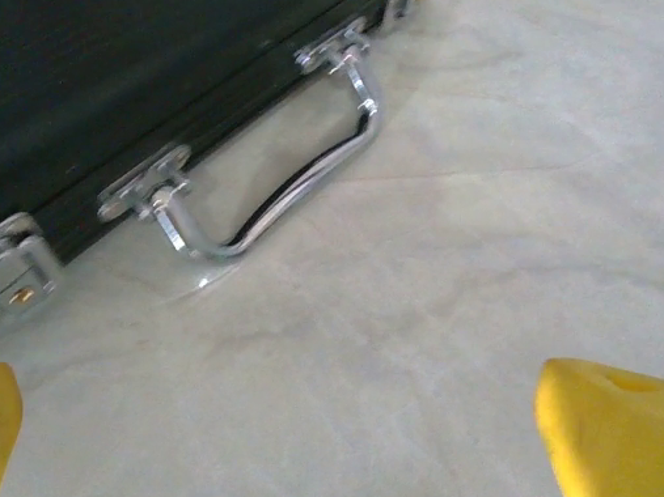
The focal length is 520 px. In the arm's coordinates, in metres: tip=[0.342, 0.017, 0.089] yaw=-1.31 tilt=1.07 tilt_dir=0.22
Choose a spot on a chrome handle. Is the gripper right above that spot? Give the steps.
Chrome handle: pixel (292, 177)
Where the gripper would land: (260, 455)
Offset right in the image ≈ 0.011 m
Offset up in the image ≈ 0.093 m
Image right, in the arm's axes = (cos(yaw), sin(yaw)) = (cos(-1.31), sin(-1.31)) = (0.258, -0.966)
Image up, in the arm's axes = (-sin(yaw), cos(yaw)) = (0.966, 0.258)
Move = offset right · image right + offset up · image up = 0.011 · (0.258, -0.966) + 0.093 · (0.966, 0.258) = (0.093, 0.013) m
Target = tip + move = (0.342, 0.017) + (0.093, 0.013) = (0.435, 0.030) m
Length of the move = √(0.093² + 0.013²) = 0.094 m
Lined up (within 0.02 m)? 0.094 ≥ 0.02, so no
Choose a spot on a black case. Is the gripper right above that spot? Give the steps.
Black case: pixel (96, 38)
Where the gripper would land: (260, 455)
Offset right in the image ≈ -0.050 m
Offset up in the image ≈ 0.097 m
Image right, in the arm's axes = (cos(yaw), sin(yaw)) = (cos(-1.31), sin(-1.31)) = (0.258, -0.966)
Image up, in the arm's axes = (-sin(yaw), cos(yaw)) = (0.966, 0.258)
Move = offset right · image right + offset up · image up = -0.050 · (0.258, -0.966) + 0.097 · (0.966, 0.258) = (0.081, 0.073) m
Target = tip + move = (0.342, 0.017) + (0.081, 0.073) = (0.423, 0.090) m
Length of the move = √(0.081² + 0.073²) = 0.109 m
Lined up (within 0.02 m)? 0.109 ≥ 0.02, so no
